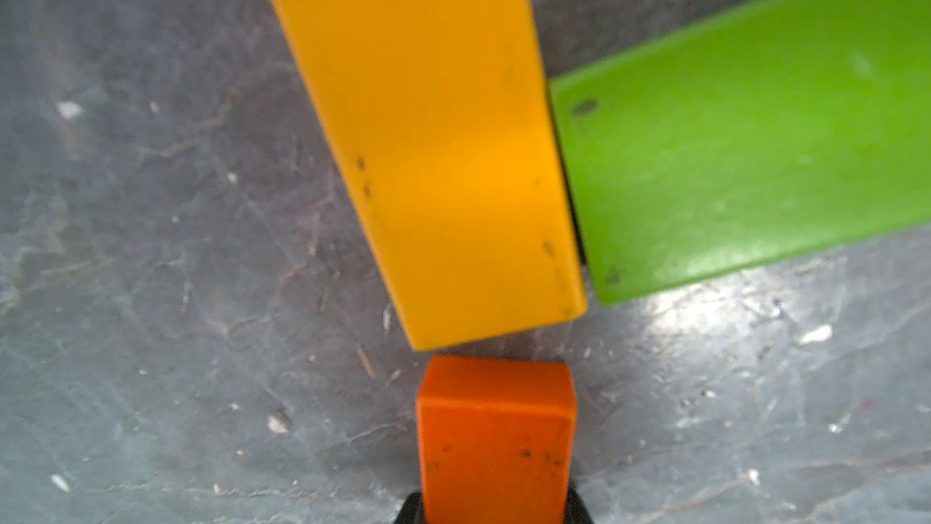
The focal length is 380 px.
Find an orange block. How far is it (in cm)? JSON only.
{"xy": [495, 410], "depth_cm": 7.0}
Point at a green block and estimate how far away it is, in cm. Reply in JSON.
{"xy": [831, 117], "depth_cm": 4.4}
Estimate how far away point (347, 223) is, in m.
0.07
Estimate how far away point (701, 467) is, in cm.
8.6
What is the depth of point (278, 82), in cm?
6.2
